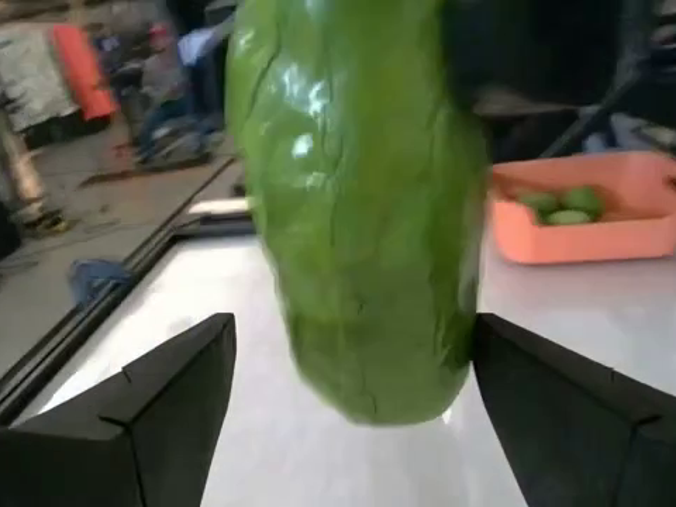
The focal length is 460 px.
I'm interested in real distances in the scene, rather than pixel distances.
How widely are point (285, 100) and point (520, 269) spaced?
488mm

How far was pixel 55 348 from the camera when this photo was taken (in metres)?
0.459

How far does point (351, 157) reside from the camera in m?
0.075

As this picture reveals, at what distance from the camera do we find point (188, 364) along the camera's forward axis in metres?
0.075

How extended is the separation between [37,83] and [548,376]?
4.742 meters

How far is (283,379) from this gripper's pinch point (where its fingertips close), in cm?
30.8

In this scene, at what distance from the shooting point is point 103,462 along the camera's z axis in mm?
51

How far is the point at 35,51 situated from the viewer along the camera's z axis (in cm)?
371.7

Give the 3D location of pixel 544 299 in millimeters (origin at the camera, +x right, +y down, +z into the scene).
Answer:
(203, 45, 460)

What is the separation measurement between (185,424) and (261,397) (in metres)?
0.324

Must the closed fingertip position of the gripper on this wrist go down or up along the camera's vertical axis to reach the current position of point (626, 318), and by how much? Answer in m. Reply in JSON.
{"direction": "down", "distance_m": 0.039}

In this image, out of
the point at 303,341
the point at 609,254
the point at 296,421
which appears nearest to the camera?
the point at 303,341

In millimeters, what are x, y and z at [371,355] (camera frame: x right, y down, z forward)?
(7, 21, 95)

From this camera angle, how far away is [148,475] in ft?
0.203

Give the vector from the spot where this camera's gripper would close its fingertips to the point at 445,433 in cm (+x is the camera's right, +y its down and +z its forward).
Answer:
(7.2, 10.9, 22.0)

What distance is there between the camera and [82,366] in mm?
448

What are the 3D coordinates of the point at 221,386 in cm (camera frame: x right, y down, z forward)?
(-2.4, 2.8, 9.3)

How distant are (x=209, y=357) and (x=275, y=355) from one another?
35.5 cm

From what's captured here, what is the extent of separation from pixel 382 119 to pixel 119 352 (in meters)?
0.472

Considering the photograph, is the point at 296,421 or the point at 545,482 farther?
the point at 296,421

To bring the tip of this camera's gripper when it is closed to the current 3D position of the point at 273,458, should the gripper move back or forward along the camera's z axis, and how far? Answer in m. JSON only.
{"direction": "forward", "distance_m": 0.215}

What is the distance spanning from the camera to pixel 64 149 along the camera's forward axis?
4.141 meters

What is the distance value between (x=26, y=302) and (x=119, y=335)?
2.446 metres

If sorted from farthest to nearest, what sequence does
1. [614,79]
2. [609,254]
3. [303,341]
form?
1. [609,254]
2. [614,79]
3. [303,341]

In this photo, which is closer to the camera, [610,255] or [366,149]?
[366,149]

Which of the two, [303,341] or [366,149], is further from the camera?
[303,341]

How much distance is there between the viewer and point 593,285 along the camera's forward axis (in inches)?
18.48
